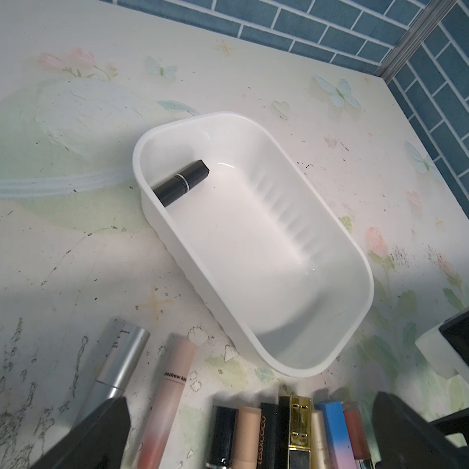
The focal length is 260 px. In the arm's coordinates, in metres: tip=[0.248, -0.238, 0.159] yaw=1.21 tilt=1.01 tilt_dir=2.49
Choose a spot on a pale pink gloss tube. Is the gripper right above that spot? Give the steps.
Pale pink gloss tube: at (160, 421)
Going straight down, the gripper lands at: (176, 399)
Offset right in the image ≈ -0.009 m
Offset up in the image ≈ -0.014 m
Image right, in the arm's axes = (cos(yaw), sin(yaw)) = (cos(1.21), sin(1.21)) = (0.353, 0.936)
Image up, in the arm's axes = (-sin(yaw), cos(yaw)) = (-0.936, 0.353)
Move = offset right × image right + offset up × image up = -0.009 × (0.353, 0.936) + (-0.014) × (-0.936, 0.353) = (0.010, -0.013) m
Goal = tip + move = (0.248, -0.238) + (0.010, -0.013) = (0.258, -0.251) m
Distance to move = √(0.010² + (-0.013)²) = 0.016 m
Lined up (within 0.02 m)? 0.016 < 0.02, so yes
